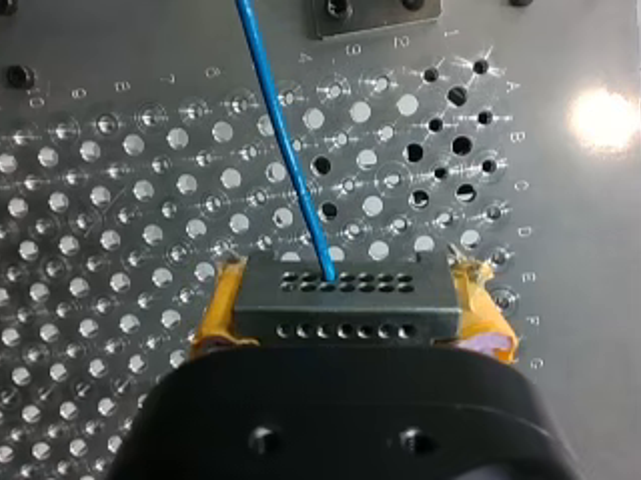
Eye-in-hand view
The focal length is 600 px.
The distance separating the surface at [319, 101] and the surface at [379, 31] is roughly 37mm.
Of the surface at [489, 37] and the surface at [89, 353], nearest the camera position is the surface at [489, 37].
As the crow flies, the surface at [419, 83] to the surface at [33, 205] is 182mm.
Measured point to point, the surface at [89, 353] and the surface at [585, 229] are 238mm apart.
